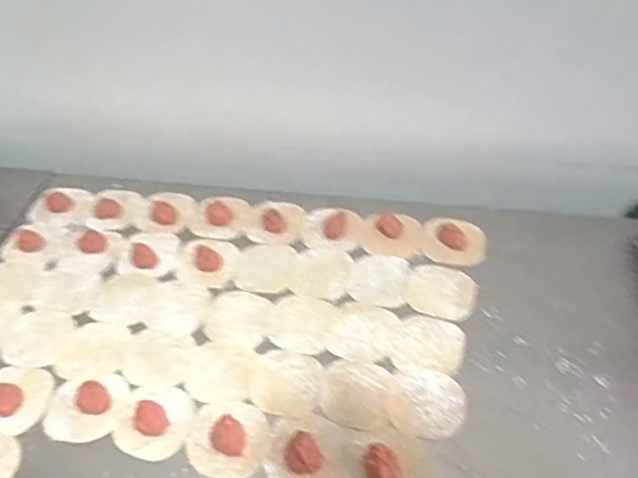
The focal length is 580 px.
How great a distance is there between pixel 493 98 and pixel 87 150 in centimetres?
63.3

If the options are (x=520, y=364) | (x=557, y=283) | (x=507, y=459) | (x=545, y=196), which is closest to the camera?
(x=507, y=459)

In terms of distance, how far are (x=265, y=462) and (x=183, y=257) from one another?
303mm

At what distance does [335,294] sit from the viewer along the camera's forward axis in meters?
0.71

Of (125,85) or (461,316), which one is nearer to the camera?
(461,316)

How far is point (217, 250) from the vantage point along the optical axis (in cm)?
77.3

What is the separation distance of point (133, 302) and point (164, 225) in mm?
131

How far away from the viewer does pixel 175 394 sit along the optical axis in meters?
0.62

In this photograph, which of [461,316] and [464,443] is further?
[461,316]

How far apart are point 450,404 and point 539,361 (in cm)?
11.3

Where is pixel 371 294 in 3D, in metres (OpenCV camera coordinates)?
(0.064, 0.067, 0.712)

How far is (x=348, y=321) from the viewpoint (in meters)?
0.69

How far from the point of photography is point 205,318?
2.285ft

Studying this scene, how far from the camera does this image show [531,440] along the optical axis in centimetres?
57.6

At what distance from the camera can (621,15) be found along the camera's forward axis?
531 millimetres

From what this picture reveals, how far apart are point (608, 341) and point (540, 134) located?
300 mm

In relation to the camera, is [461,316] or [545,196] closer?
[461,316]

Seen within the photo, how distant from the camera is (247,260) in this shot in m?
0.76

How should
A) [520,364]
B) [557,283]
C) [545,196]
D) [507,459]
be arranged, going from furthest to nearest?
[545,196] > [557,283] > [520,364] > [507,459]

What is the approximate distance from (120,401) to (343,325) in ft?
0.85

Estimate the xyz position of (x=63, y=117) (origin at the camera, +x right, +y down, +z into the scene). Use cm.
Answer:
(-39.8, -18.8, 90.4)

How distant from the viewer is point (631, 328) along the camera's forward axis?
0.65 metres

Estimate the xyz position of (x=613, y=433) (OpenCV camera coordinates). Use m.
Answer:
(0.289, 0.191, 0.576)
